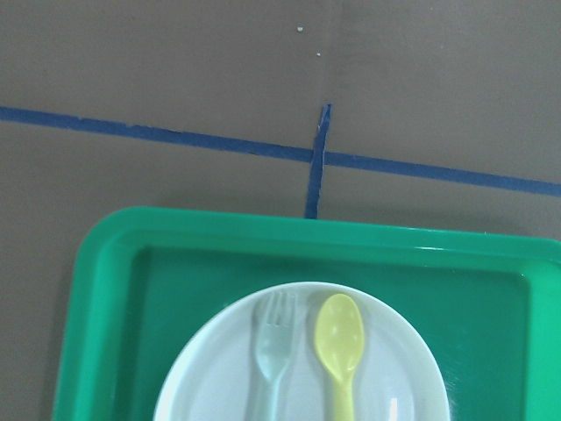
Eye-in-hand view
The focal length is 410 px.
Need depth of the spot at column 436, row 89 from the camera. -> 30.3 centimeters.
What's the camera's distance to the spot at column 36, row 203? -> That's 27.0 centimeters.
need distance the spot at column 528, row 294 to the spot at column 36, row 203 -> Best guess: 34.8 centimeters.
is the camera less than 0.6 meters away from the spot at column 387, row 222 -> Yep.
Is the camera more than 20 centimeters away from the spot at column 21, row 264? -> Yep.
